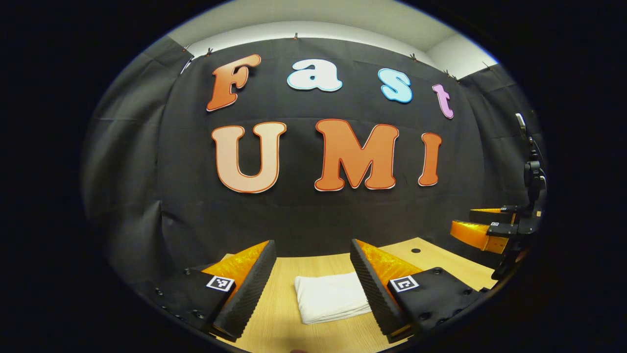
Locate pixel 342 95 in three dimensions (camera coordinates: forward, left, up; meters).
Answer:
(0.477, -0.105, 0.342)

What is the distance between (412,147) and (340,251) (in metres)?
0.575

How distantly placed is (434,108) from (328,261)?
86.3 cm

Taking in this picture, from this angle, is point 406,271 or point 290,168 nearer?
point 406,271

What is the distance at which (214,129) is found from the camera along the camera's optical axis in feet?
1.648

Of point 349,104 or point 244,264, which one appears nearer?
point 244,264

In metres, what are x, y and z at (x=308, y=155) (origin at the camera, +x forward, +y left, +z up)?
(0.525, 0.017, 0.095)

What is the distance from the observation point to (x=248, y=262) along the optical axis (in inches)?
3.93

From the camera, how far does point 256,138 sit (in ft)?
1.699

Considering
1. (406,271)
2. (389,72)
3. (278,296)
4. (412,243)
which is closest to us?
(406,271)

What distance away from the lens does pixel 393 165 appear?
1.730ft

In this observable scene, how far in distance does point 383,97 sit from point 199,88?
81.6cm

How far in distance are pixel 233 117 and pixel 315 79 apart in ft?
1.136

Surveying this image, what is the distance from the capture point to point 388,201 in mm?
558

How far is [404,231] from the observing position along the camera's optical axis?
60.0cm

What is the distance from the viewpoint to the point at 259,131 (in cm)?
50.5

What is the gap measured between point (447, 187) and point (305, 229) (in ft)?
2.230

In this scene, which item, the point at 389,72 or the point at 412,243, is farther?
the point at 412,243

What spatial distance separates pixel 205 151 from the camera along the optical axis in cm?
51.5

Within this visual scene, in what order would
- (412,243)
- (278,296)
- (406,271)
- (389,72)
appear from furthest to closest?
(412,243) → (389,72) → (278,296) → (406,271)

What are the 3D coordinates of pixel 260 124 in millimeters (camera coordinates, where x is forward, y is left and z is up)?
(501, 185, 223)

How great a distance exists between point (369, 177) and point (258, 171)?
397mm

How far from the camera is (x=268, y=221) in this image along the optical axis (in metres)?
0.576
